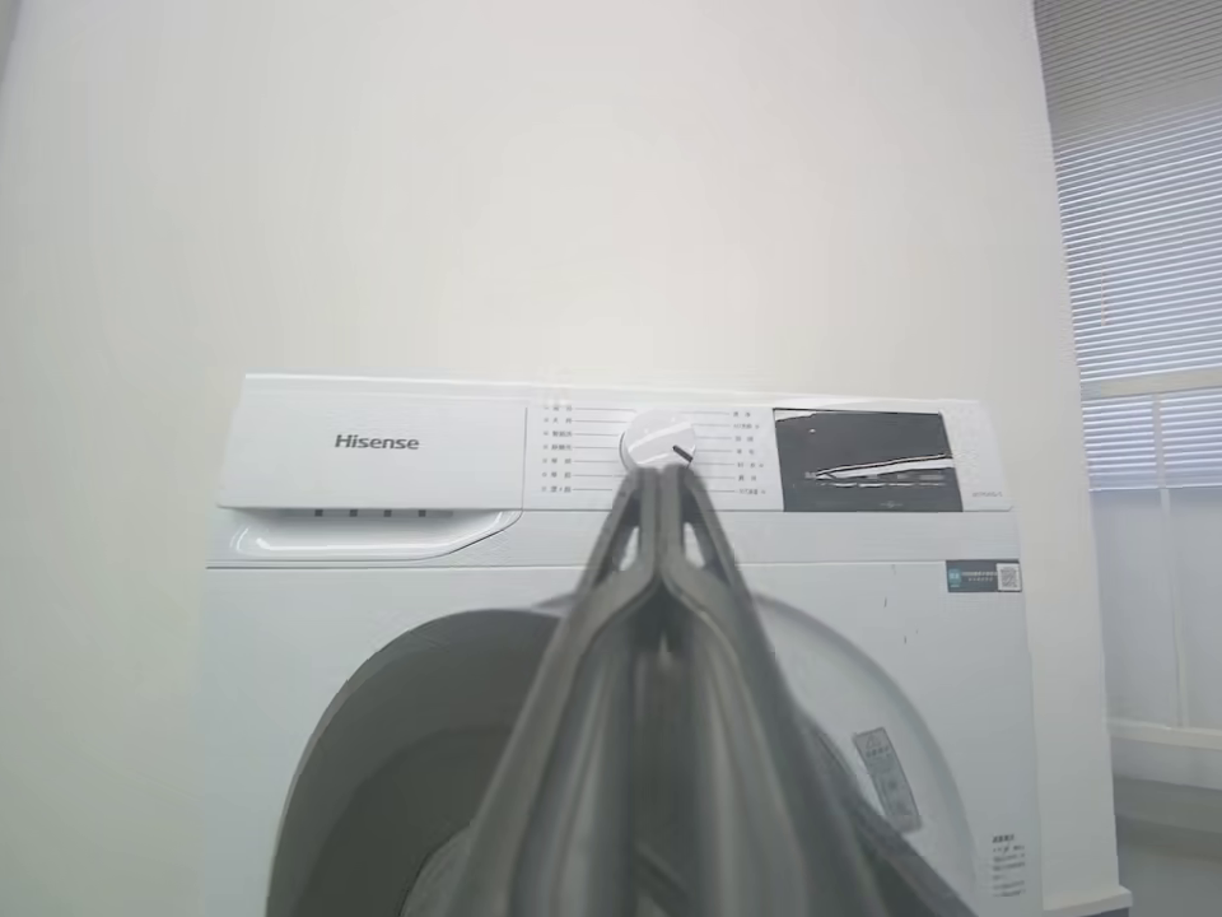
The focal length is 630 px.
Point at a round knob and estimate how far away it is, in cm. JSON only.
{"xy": [657, 441], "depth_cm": 47.1}
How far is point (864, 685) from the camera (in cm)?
48.7
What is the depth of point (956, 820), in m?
0.47
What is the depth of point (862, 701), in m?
0.49
